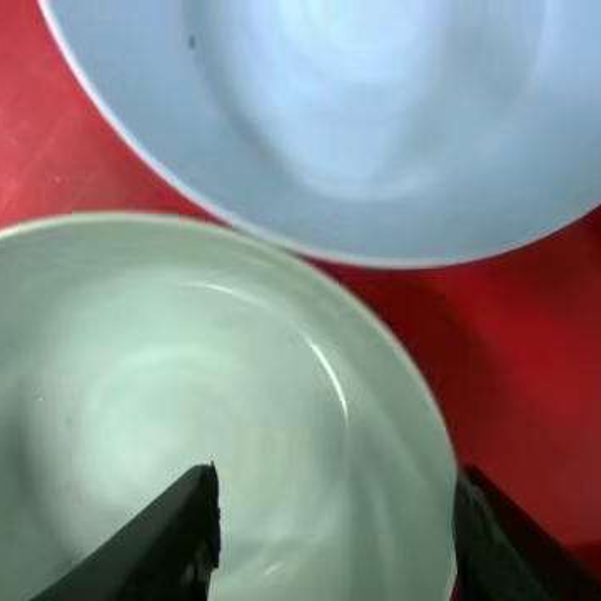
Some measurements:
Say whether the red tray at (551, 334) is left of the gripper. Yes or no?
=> No
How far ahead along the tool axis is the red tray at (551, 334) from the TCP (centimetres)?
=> 5.7
